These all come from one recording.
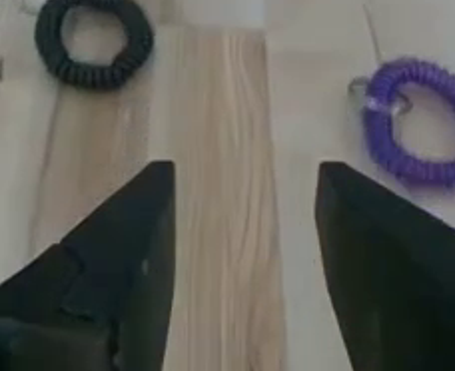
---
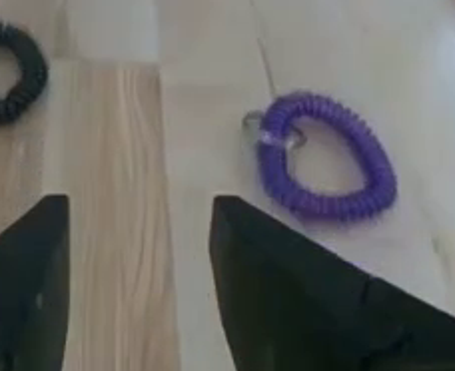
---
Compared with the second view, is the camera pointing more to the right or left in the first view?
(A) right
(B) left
B
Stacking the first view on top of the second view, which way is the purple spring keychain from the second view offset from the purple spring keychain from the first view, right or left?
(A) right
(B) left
B
